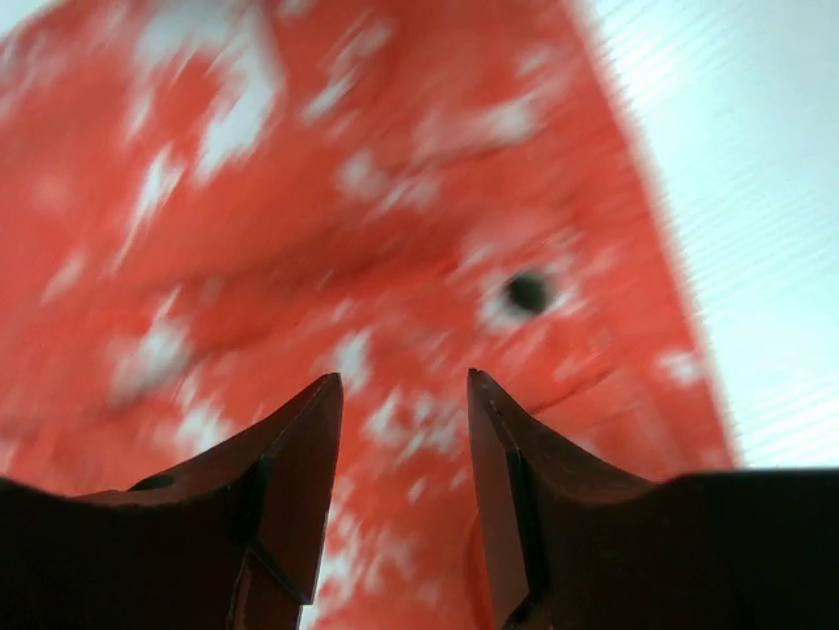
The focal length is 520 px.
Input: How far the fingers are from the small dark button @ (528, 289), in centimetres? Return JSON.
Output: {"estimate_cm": 7.8}
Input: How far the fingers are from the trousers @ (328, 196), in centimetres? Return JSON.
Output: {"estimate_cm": 11.0}
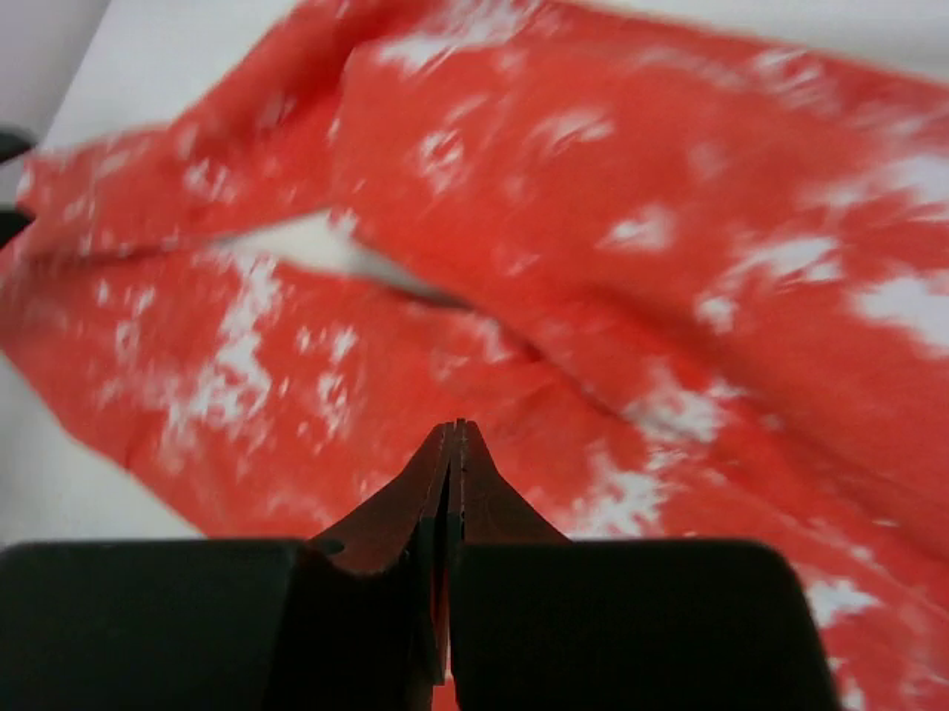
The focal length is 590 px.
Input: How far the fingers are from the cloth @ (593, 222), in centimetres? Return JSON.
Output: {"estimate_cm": 17.4}
